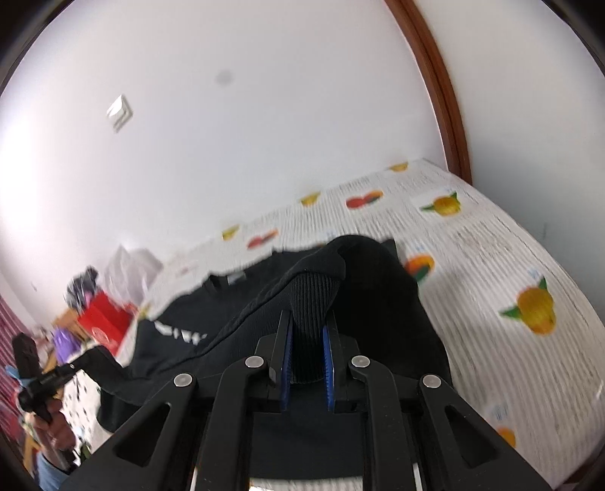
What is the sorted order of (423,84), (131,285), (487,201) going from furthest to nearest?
(131,285) > (423,84) > (487,201)

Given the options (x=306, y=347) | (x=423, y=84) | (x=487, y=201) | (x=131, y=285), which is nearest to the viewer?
(x=306, y=347)

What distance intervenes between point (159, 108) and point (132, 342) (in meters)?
0.606

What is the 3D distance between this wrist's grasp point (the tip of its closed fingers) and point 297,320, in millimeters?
24

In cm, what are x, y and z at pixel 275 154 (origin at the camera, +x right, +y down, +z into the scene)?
(-7.8, -25.2, 53.3)

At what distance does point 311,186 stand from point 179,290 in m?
0.425

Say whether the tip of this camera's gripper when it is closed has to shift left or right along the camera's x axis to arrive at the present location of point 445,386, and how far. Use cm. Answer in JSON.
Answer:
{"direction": "right", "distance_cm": 4.5}

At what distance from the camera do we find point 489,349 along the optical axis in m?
0.158

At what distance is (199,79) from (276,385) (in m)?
0.640

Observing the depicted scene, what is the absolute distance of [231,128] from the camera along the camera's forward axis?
1.607 ft

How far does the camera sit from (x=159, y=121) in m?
0.455

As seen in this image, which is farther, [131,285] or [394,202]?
[131,285]

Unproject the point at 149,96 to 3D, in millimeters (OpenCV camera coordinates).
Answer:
(-424, -431, 406)

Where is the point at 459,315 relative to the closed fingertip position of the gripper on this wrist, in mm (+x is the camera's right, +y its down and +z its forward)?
(158, 25, 72)

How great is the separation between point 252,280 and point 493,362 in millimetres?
349

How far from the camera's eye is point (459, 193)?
0.349m

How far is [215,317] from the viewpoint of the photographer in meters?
0.349

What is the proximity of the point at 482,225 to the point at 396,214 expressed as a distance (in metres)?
0.154

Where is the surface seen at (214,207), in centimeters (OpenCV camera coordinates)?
(-26.1, -14.0, 61.2)

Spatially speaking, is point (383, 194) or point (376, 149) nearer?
point (383, 194)

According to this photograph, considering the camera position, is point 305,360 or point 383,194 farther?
point 383,194

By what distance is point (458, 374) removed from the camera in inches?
6.28

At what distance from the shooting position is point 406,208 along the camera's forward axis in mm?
383

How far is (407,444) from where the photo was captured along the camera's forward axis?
0.041 meters

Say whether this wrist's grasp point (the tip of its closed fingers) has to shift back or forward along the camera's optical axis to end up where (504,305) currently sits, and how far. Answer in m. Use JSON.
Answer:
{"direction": "forward", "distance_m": 0.049}

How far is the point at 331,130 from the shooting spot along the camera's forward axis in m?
0.498

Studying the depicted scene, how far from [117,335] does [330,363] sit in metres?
0.969
